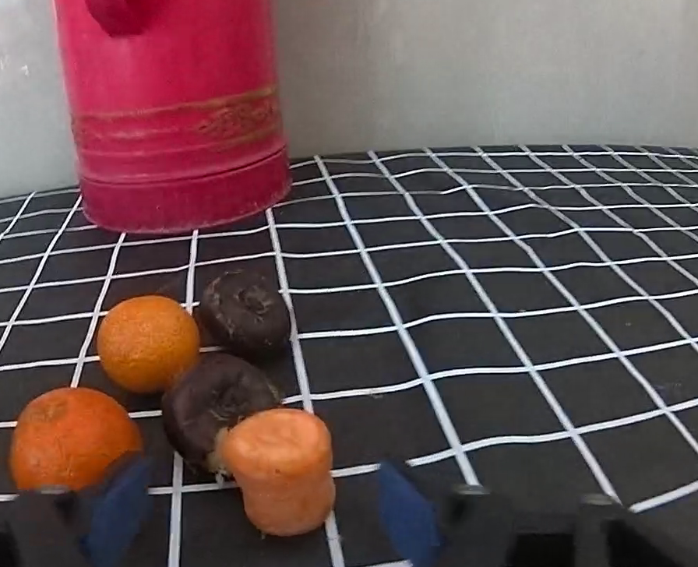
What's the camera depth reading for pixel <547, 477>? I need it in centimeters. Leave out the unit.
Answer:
17.0
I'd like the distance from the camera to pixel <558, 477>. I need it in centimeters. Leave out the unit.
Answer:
17.0
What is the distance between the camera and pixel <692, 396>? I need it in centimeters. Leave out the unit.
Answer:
20.3
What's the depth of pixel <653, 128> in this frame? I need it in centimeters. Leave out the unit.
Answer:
53.6
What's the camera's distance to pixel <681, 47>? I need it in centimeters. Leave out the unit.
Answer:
50.2
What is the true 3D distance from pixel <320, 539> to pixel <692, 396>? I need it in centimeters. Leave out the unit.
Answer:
15.9
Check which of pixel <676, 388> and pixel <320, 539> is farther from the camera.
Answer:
pixel <676, 388>
